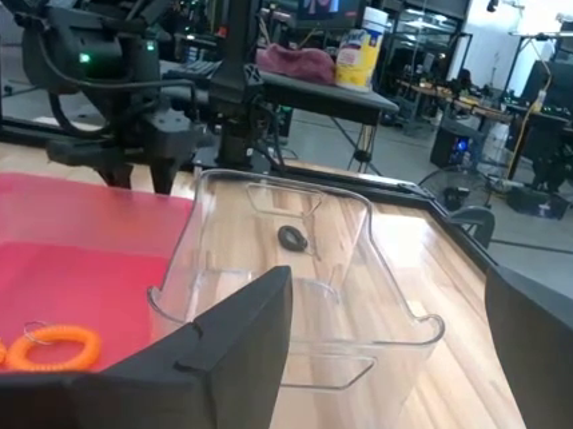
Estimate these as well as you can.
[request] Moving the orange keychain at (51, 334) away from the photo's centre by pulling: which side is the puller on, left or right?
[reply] left
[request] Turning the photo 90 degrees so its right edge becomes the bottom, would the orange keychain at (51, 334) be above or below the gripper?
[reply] above
